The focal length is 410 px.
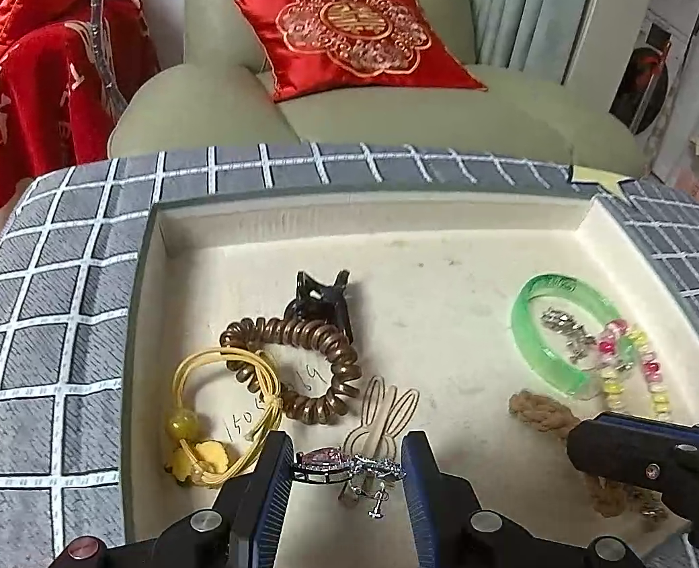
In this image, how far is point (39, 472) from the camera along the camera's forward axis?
0.395ft

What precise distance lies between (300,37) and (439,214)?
0.622 meters

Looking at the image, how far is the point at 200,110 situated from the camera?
49.4 centimetres

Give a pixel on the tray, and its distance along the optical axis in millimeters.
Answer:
(377,207), 226 millimeters

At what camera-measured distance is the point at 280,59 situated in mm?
685

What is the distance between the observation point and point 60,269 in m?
0.196

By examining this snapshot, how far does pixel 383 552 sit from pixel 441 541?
0.214 feet

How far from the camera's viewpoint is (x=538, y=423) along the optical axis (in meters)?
0.157

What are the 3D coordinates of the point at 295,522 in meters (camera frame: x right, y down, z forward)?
(-0.019, 0.081, 0.125)

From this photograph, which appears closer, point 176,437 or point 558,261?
point 176,437

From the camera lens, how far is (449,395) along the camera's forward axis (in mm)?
167

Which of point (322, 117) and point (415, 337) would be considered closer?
point (415, 337)

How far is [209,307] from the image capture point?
0.187 m

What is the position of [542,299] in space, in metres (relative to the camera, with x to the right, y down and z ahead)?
(0.108, 0.006, 0.215)

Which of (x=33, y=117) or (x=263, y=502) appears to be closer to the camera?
(x=263, y=502)

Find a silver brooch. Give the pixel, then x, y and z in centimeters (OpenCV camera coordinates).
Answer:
(343, 469), at (-0.2, 5.8, 12.1)

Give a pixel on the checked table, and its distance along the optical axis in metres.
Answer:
(27, 335), 0.162 metres

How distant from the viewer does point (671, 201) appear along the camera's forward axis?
1.249 feet

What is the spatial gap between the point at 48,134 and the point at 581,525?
30.93 inches

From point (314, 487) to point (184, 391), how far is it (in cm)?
6.6
